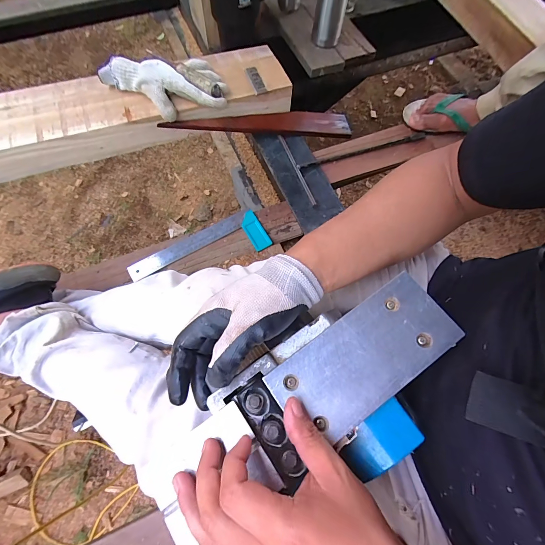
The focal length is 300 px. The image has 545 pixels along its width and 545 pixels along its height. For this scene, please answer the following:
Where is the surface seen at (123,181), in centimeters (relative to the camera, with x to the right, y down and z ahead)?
(-87.0, -53.4, 172.7)

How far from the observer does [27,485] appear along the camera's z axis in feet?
3.808

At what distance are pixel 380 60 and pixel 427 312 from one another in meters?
1.108

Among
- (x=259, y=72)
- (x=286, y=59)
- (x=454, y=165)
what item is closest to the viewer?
(x=454, y=165)

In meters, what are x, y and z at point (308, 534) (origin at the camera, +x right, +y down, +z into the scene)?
(0.021, 0.151, 0.171)

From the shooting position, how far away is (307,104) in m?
1.110

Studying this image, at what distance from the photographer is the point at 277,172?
613 millimetres

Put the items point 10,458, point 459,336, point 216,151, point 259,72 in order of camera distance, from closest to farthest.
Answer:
1. point 459,336
2. point 259,72
3. point 10,458
4. point 216,151

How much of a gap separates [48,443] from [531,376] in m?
1.613

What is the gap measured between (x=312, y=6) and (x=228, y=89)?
0.473 meters

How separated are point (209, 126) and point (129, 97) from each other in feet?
0.526

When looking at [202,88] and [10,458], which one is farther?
[10,458]

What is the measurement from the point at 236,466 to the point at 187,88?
1.999 ft

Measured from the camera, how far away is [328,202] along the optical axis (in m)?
0.593

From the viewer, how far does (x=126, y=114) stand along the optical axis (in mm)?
560

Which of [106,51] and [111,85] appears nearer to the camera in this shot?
[111,85]

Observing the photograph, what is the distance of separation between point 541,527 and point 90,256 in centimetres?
175.6

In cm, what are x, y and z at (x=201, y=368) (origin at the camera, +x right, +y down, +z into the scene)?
(-6.7, 9.1, 28.0)

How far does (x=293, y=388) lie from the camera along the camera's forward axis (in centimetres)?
25.1

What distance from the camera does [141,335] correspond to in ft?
1.478

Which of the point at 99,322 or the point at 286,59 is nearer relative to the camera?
the point at 99,322

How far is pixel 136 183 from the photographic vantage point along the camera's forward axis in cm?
172.5

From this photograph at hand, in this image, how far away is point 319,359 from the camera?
25.5cm
